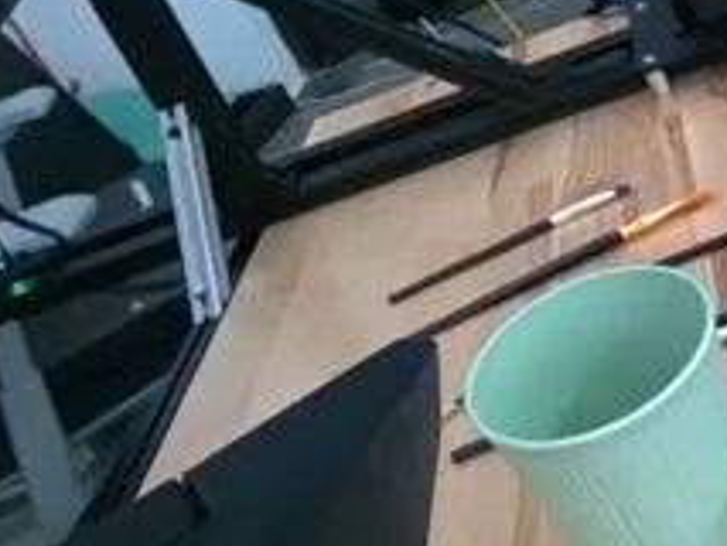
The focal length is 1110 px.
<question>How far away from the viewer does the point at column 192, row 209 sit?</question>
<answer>About 0.788 m from the camera.</answer>
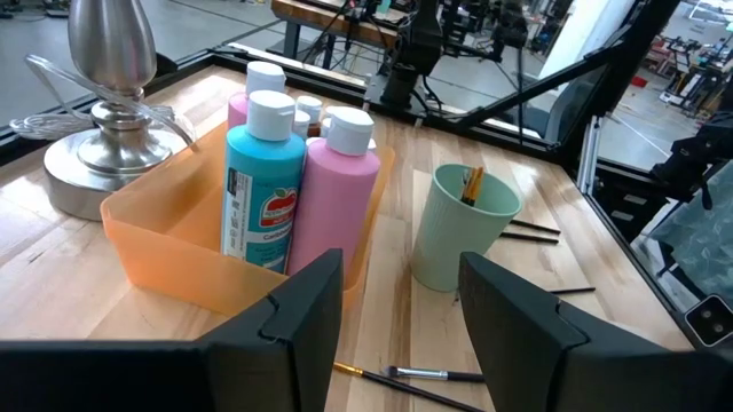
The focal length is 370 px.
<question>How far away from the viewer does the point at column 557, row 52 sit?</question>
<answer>About 3.362 m from the camera.</answer>
